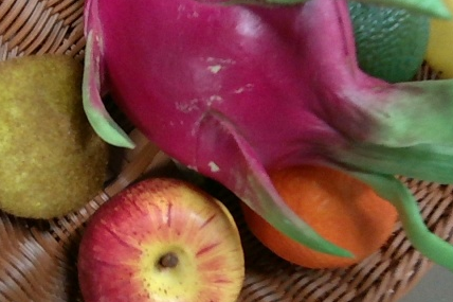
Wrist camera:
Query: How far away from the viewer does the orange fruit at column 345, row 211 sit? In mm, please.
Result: 176
